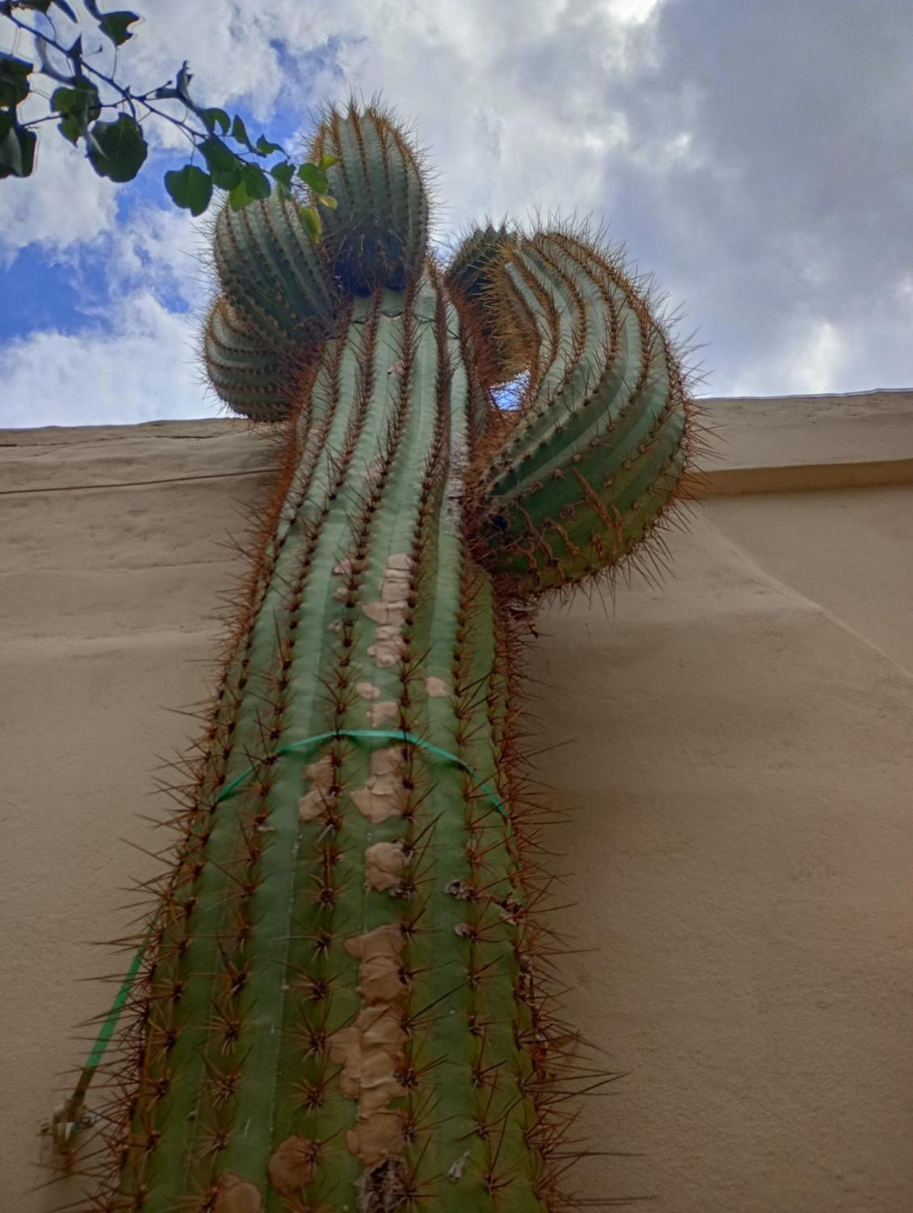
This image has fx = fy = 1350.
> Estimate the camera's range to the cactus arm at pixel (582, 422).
1.90 metres
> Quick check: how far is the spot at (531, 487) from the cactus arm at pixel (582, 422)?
0.13 metres
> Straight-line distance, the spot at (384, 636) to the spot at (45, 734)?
0.80 metres
